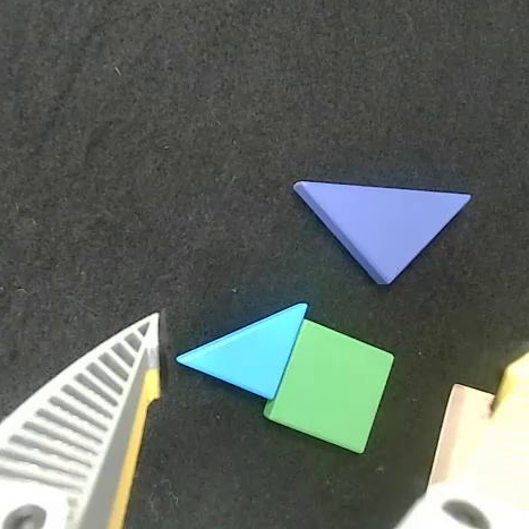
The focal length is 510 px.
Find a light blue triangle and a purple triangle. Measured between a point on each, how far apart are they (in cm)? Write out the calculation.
Light blue triangle: at (250, 350), depth ≈ 16.6 cm
Purple triangle: at (386, 223), depth ≈ 17.9 cm
Offset across the image ≈ 6.4 cm
Depth offset = 17.9 - 16.6 = 1.3 cm
Straight-line distance = √(offset across the image² + depth offset²) = √(6.4² + 1.3²) = 6.5 cm
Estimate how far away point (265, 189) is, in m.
0.180
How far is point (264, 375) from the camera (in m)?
0.166
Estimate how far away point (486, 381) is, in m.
0.188
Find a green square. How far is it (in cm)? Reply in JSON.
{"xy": [332, 384], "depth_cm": 16.9}
